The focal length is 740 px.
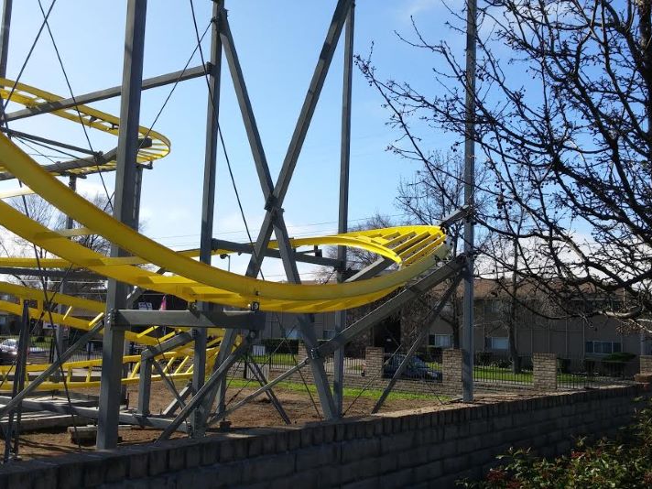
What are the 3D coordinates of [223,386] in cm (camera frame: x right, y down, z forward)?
(-125, 175, 907)

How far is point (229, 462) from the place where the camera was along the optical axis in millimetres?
5350

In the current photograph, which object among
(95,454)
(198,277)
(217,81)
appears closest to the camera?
(95,454)

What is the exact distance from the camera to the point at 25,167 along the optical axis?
14.3ft

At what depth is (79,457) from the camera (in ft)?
14.3

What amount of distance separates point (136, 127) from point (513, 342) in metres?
31.2

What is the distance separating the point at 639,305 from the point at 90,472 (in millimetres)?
5252

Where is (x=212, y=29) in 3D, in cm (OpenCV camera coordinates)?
(-133, -253, 869)

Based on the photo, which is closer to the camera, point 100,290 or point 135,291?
point 135,291

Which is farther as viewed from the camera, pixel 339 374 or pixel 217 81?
pixel 339 374

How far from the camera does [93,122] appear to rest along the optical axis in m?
13.7

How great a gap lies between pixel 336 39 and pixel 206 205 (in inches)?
100

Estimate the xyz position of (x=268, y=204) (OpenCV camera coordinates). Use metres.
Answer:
(-0.65, -0.45, 8.45)

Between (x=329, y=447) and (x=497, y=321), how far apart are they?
3449 centimetres

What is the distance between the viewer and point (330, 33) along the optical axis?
8928 mm

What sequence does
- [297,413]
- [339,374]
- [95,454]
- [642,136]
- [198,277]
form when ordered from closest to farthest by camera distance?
[95,454], [198,277], [642,136], [339,374], [297,413]

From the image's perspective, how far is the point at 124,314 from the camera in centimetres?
633

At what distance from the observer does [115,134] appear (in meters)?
14.1

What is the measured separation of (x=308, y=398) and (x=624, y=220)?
11.3 metres

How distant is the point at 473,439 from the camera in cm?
853

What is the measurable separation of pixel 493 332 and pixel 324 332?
1054 centimetres

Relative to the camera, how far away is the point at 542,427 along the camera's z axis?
9.96 meters

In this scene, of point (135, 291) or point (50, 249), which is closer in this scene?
point (50, 249)
